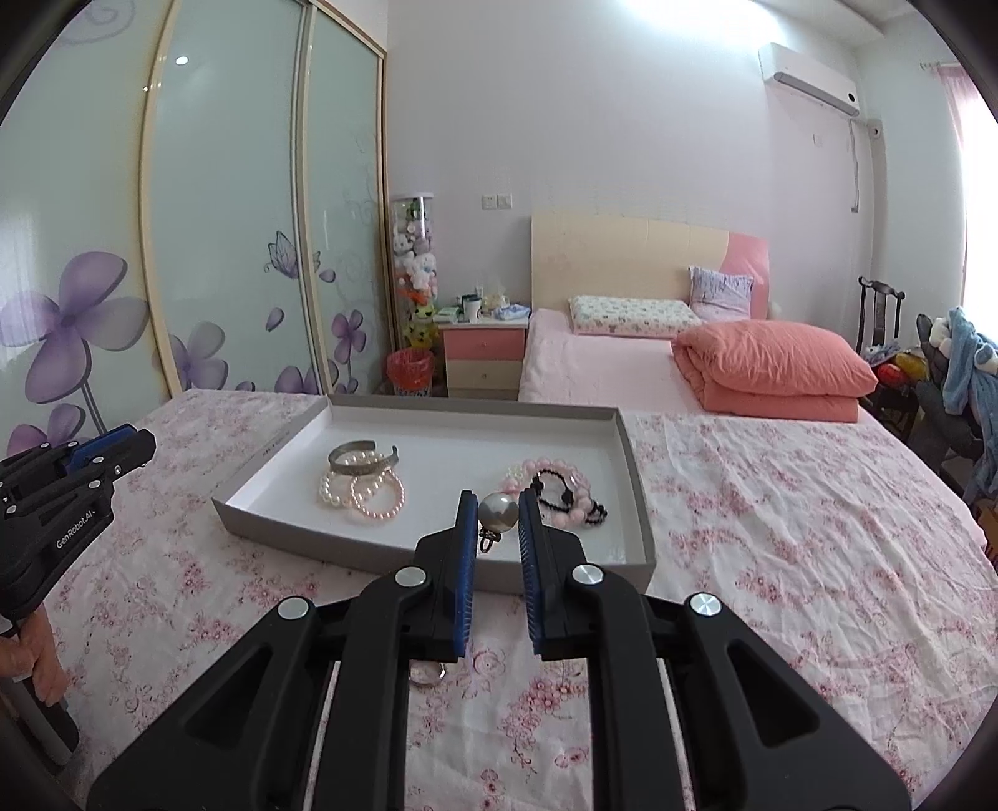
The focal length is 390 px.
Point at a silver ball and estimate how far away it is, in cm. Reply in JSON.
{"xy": [497, 511], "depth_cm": 12.6}
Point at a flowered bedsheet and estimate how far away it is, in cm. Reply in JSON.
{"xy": [802, 547], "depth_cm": 21.9}
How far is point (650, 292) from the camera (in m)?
2.028
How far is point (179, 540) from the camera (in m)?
0.234
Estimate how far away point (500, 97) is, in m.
1.719
